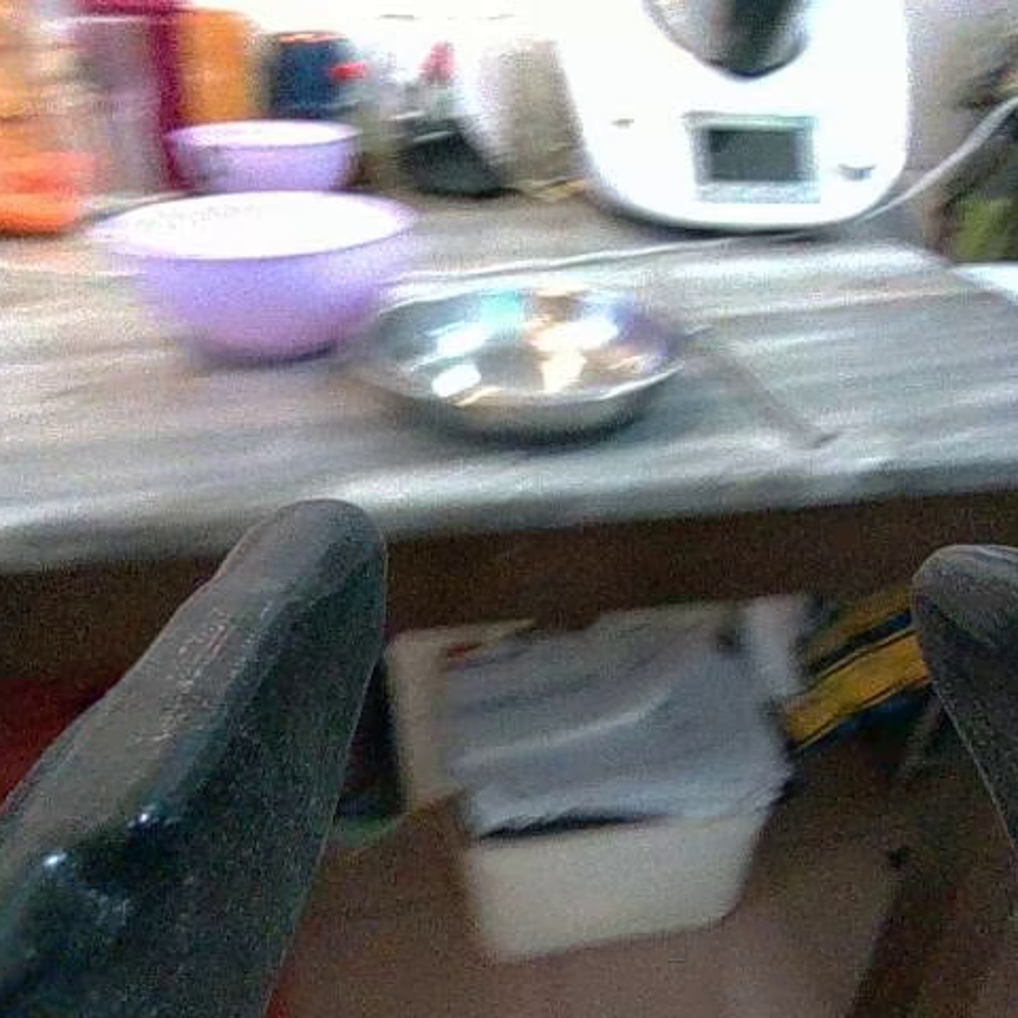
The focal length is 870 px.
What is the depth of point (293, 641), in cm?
7.2
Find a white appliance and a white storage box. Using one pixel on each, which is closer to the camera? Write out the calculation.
White appliance: pixel (692, 143), depth ≈ 69.3 cm
White storage box: pixel (616, 881), depth ≈ 85.6 cm
Comparison: 69.3 < 85.6
Closer to the camera: white appliance
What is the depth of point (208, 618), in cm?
7.2
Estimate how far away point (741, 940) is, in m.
0.917
